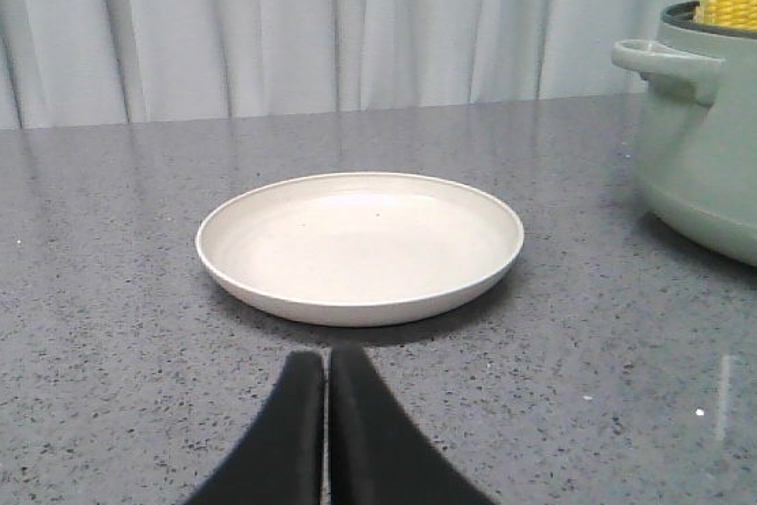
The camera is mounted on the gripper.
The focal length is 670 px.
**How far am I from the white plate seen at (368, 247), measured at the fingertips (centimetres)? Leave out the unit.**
31.9

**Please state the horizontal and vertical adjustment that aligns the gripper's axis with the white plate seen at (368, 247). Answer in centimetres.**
right: 3.5 / down: 10.2

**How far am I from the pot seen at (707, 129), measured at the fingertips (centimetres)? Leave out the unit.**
33.8

